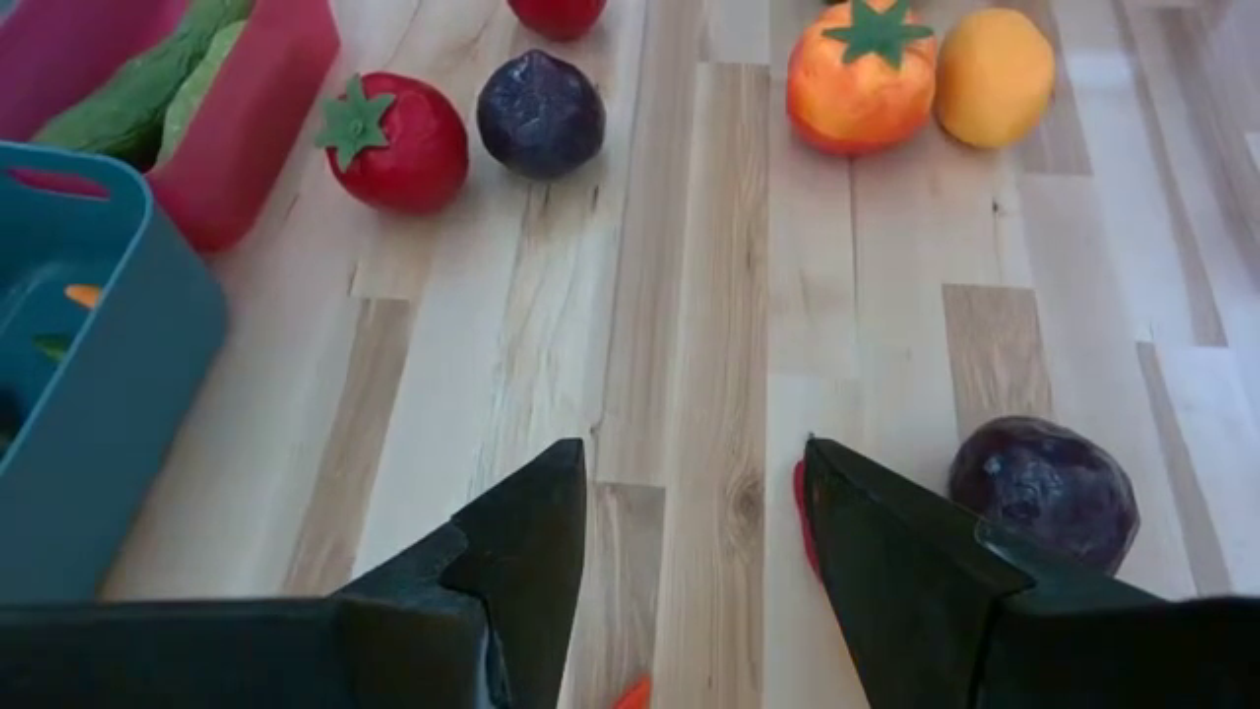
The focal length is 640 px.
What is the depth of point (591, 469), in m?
0.286
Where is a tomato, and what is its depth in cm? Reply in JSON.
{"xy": [390, 138], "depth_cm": 29.0}
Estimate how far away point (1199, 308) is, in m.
0.311
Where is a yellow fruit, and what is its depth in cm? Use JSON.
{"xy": [995, 65], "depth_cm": 31.9}
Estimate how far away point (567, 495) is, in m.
0.087
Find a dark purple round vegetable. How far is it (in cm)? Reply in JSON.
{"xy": [1038, 481], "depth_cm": 22.8}
